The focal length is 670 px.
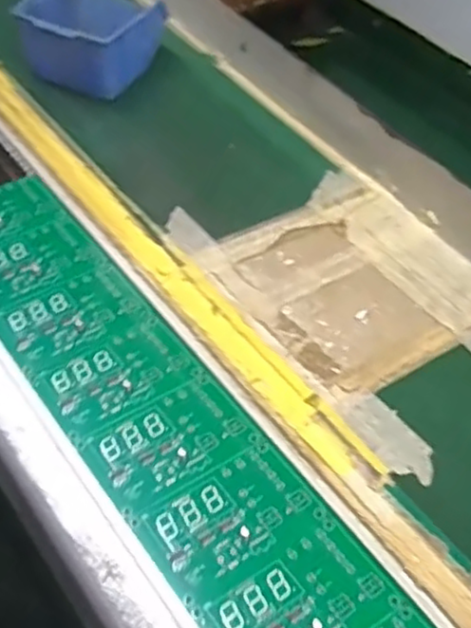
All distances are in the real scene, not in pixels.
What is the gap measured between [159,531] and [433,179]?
429mm

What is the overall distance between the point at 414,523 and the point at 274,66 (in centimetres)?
54.3

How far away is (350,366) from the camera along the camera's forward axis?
553 mm

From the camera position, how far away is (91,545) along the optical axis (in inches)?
16.62

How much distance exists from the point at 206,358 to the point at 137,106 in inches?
14.76

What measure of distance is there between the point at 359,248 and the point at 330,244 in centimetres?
2.7

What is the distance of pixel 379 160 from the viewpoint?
0.703m

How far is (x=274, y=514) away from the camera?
1.501ft

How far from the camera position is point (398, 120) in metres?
2.507

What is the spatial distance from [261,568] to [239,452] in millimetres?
93

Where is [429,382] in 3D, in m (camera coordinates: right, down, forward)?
(0.157, 0.058, 0.546)

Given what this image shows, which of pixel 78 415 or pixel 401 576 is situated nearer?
pixel 401 576

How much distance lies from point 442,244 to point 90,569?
0.452 meters

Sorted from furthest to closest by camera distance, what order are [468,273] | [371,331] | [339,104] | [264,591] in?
1. [339,104]
2. [468,273]
3. [371,331]
4. [264,591]

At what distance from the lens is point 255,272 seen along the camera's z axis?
61.9 centimetres

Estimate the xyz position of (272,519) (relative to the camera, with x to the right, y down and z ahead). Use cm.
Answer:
(2.6, 14.5, 45.5)

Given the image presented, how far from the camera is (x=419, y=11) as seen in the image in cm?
240.3

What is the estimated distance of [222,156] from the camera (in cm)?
74.6

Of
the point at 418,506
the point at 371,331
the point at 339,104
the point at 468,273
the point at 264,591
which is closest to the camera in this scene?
the point at 264,591

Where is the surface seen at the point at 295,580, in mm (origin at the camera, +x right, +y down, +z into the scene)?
(41, 178, 426)

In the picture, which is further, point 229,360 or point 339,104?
point 339,104

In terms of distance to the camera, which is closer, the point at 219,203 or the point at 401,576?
the point at 401,576

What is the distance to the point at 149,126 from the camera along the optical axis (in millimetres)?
781
